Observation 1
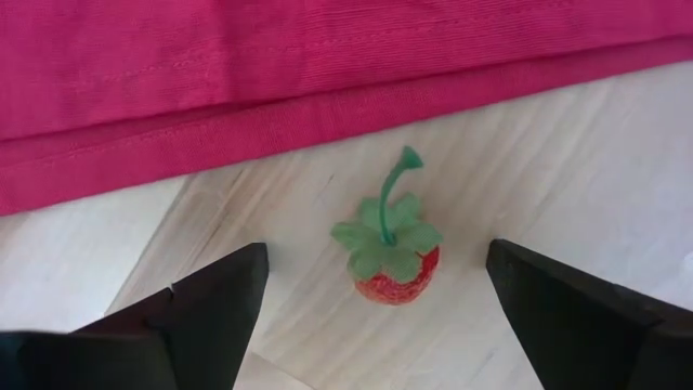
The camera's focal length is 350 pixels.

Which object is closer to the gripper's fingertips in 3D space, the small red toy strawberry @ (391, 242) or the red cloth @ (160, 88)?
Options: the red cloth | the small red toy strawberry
the small red toy strawberry
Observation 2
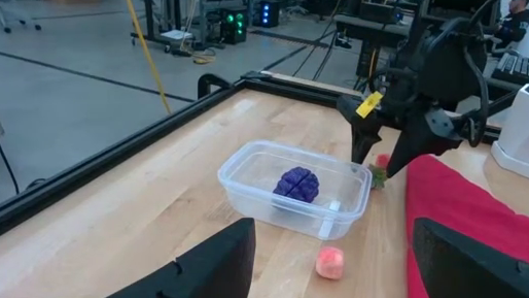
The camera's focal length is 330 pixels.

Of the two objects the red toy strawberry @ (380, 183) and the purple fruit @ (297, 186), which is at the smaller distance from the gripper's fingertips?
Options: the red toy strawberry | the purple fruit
the purple fruit
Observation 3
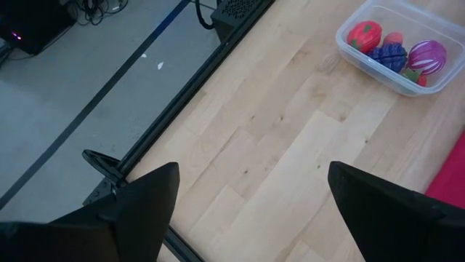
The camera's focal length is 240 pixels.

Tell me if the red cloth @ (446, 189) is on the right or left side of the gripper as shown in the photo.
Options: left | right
right
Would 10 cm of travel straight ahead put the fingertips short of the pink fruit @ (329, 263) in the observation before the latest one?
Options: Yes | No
Yes
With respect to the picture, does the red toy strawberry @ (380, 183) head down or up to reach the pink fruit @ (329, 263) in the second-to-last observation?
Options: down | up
down
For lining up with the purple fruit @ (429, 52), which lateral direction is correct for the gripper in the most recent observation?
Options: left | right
right
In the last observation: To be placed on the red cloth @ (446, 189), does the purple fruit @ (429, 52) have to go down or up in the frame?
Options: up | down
down
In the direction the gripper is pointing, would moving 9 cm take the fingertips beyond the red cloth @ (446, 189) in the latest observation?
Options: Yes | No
No
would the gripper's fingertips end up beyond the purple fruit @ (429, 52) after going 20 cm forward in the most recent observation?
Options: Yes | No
No
